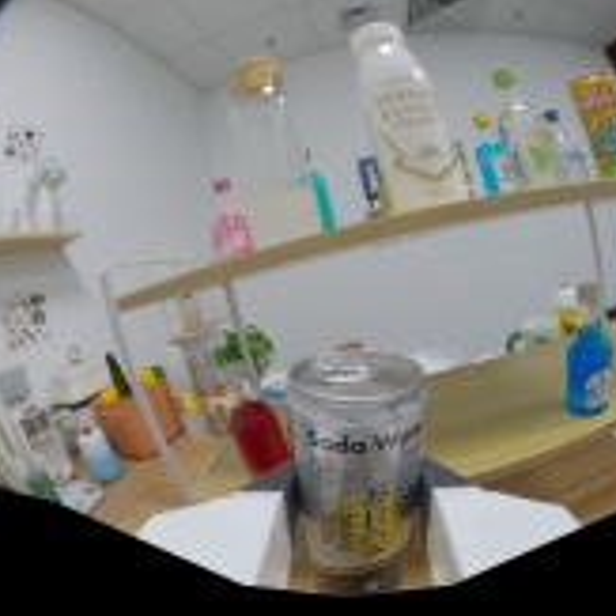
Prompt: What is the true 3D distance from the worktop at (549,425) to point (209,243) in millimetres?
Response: They're about 1962mm apart.

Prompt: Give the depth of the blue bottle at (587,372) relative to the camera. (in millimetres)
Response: I'd estimate 165mm.

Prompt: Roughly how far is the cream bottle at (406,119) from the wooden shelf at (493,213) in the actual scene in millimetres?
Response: Around 75mm, point to point.

